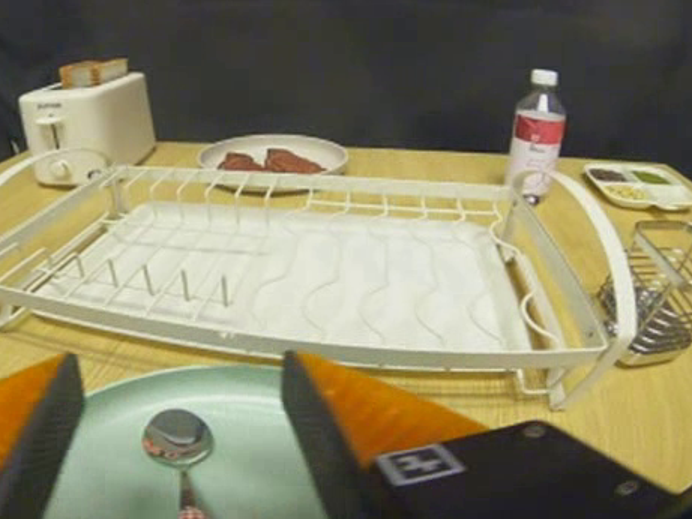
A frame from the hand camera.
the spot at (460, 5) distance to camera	69.2 centimetres
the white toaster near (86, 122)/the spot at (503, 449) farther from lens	the white toaster near (86, 122)
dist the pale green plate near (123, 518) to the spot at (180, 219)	36.8 centimetres
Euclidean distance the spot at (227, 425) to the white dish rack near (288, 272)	19.4 centimetres
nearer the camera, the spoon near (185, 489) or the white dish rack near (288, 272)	the spoon
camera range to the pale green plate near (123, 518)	18.6 centimetres
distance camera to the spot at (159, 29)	74.1 centimetres
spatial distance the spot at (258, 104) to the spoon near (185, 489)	75.1 centimetres
